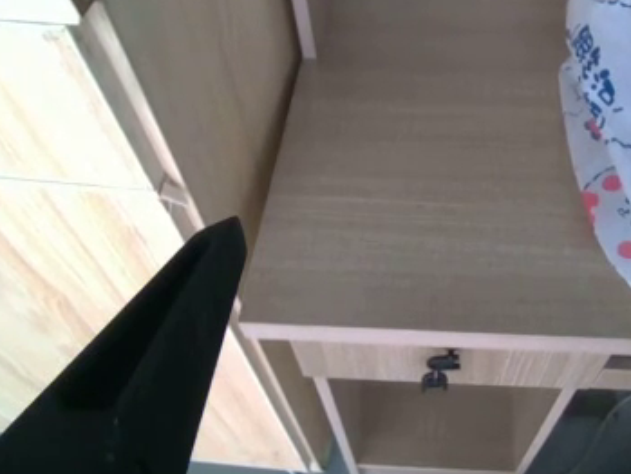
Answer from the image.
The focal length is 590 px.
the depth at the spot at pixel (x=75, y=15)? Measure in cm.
Estimated at 32.8 cm.
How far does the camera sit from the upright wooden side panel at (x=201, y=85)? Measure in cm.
Maybe 47.7 cm.
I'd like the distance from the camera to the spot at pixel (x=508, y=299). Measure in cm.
About 47.8 cm.
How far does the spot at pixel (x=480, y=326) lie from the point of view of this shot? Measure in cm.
I'd estimate 46.6 cm.
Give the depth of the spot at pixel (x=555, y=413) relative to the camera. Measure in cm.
The spot at pixel (x=555, y=413) sits about 68.1 cm away.
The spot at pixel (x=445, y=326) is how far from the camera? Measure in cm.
Roughly 47.1 cm from the viewpoint.
